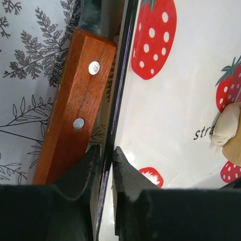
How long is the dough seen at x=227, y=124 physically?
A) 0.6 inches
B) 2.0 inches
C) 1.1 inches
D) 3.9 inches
B
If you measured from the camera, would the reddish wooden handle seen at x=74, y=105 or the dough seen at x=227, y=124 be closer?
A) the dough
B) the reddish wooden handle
B
